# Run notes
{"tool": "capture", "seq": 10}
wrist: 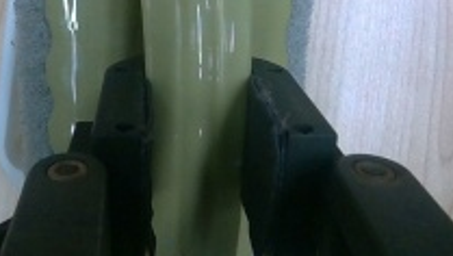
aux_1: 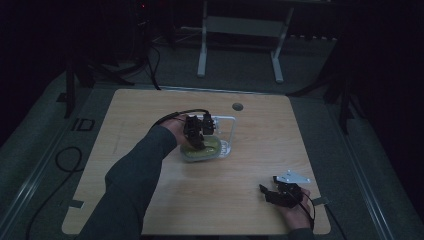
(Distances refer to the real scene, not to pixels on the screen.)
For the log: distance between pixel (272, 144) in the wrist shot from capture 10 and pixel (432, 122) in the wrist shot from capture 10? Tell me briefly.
Around 0.16 metres.
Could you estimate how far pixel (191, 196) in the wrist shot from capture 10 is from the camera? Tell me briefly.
About 0.10 metres from the camera.
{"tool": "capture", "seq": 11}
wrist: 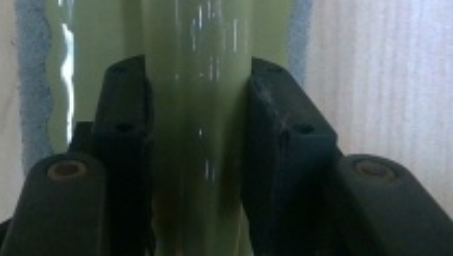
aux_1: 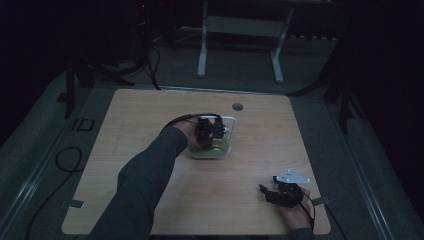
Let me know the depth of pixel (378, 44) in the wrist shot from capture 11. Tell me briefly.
Depth: 0.19 metres.
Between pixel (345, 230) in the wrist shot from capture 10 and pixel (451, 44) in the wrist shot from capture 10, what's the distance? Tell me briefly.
Looks like 0.17 metres.
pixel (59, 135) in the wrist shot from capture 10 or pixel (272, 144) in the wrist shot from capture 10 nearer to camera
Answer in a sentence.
I'd say pixel (272, 144) in the wrist shot from capture 10.
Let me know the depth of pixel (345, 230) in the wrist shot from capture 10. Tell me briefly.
Somewhere near 0.07 metres.
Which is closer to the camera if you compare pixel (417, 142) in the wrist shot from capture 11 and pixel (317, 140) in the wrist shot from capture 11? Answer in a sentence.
Pretty sure it's pixel (317, 140) in the wrist shot from capture 11.
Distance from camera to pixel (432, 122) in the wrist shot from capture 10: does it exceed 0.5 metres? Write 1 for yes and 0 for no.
0
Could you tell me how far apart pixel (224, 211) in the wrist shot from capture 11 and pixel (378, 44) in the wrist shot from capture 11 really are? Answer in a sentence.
It's about 0.12 metres.
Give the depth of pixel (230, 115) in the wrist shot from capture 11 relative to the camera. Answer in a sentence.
The depth is 0.10 metres.
